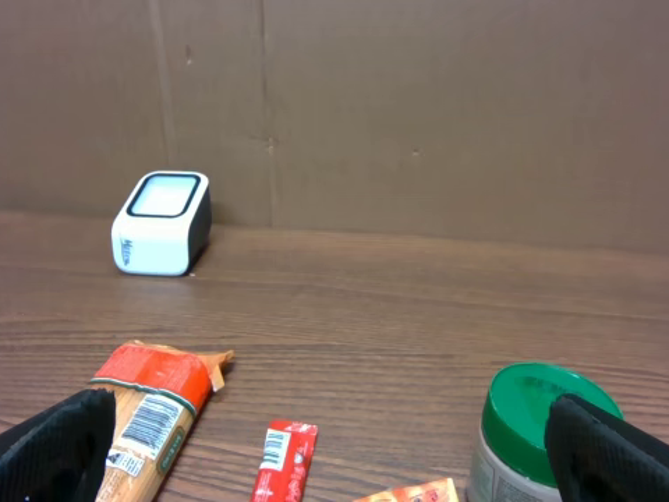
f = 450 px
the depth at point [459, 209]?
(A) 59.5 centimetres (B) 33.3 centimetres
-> A
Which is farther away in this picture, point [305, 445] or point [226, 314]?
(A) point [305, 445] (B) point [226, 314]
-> B
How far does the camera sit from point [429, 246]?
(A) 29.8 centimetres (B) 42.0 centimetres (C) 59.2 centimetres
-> C
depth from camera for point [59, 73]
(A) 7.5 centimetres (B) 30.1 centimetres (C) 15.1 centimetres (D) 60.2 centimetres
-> D
